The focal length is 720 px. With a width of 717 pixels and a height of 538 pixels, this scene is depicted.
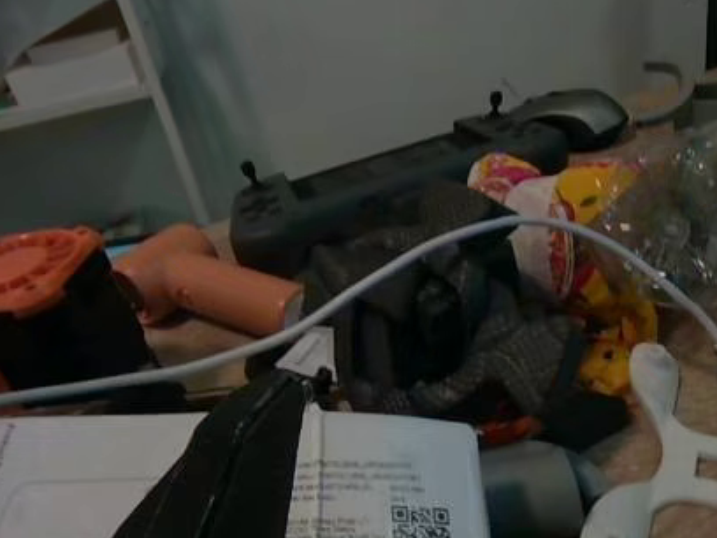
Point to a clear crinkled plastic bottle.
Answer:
[702,211]

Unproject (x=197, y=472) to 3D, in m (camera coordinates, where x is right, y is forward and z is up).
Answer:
(-0.017, 0.081, -0.022)

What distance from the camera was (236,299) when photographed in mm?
341

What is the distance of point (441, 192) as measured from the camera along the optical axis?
248 millimetres

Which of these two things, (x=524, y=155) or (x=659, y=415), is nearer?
(x=659, y=415)

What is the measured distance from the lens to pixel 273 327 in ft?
1.064

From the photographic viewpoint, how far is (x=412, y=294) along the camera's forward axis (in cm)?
23.7

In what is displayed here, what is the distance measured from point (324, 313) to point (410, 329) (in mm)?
32

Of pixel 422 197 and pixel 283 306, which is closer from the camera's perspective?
pixel 422 197

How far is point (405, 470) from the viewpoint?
176 millimetres

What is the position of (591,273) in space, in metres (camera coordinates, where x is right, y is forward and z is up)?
(0.092, 0.270, -0.002)

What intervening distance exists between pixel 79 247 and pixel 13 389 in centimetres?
5.8

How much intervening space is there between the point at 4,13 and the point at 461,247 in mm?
1184

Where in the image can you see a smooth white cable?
[424, 247]

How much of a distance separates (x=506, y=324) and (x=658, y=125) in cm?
26.4

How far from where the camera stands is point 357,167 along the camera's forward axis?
1.414 feet

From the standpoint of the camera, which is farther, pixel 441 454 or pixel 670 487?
pixel 670 487

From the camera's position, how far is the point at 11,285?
0.273 meters

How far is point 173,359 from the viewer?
1.145 feet
